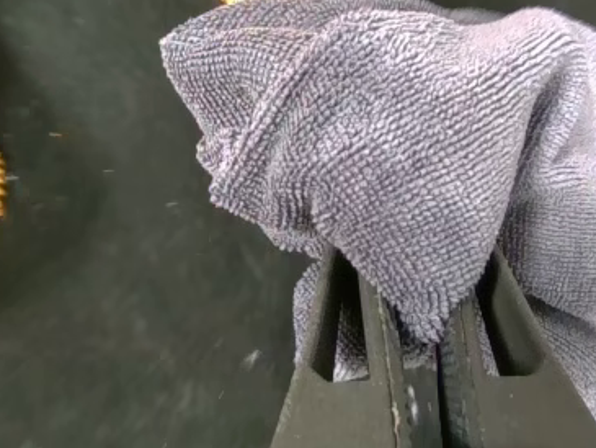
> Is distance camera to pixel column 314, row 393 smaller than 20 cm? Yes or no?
Yes.
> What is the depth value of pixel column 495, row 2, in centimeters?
About 19.5 cm.
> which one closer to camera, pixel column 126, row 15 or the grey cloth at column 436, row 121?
The grey cloth at column 436, row 121.
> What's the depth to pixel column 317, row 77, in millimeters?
About 82 mm.
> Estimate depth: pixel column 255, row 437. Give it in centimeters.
About 17.7 cm.
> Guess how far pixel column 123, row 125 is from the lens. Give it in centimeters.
About 19.5 cm.
